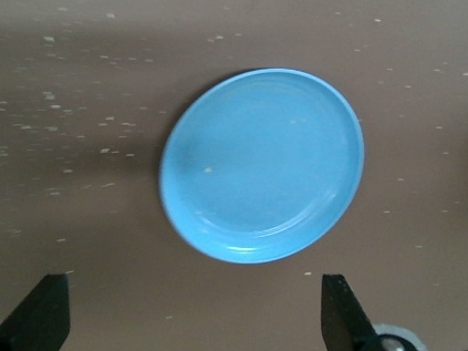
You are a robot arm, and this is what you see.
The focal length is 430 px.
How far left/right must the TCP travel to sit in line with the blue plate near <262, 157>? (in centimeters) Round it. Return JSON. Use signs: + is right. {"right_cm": 5}
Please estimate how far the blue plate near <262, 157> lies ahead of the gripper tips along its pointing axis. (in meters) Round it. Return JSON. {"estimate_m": 0.26}
